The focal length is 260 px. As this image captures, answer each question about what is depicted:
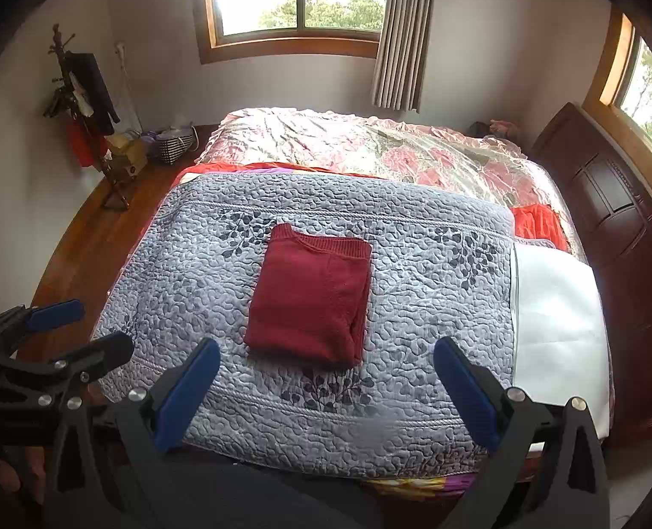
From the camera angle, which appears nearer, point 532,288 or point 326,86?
point 532,288

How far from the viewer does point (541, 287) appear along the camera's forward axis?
0.56 m

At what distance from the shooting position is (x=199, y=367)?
9.9 centimetres

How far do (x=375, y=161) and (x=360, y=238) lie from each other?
2.282 ft

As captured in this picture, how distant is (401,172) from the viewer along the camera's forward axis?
3.753ft

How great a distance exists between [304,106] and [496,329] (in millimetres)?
2058

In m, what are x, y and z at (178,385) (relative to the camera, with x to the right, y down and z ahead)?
(-0.059, 0.048, 0.084)

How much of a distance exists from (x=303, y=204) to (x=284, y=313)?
32.5 cm

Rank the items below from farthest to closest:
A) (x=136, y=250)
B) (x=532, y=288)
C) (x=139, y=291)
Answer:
(x=136, y=250), (x=139, y=291), (x=532, y=288)

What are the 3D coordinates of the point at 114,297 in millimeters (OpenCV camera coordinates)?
(-700, 107, 653)

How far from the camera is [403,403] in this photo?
45.7cm

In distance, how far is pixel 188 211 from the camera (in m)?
0.72

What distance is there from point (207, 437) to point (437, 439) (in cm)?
48.2

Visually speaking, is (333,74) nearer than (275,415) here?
No

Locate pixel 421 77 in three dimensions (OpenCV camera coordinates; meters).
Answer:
(0.659, -1.305, 1.388)

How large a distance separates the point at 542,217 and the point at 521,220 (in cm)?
10.7

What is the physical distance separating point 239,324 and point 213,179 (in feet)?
1.72

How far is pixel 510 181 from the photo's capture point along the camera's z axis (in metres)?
1.04

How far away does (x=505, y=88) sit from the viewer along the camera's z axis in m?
1.31

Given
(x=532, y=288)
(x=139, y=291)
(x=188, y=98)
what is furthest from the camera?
(x=188, y=98)

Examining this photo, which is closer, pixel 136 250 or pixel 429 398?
pixel 429 398

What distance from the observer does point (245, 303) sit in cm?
57.5

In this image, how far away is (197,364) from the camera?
0.324ft
